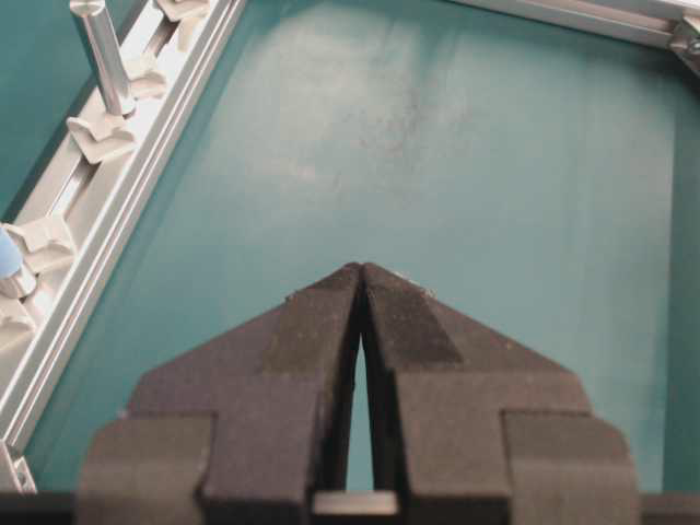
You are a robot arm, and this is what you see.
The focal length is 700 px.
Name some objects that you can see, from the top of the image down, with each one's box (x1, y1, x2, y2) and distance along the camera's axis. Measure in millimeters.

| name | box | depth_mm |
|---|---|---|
| silver metal rod | [70, 0, 136, 116] | 228 |
| silver aluminum rail | [0, 0, 246, 491] | 250 |

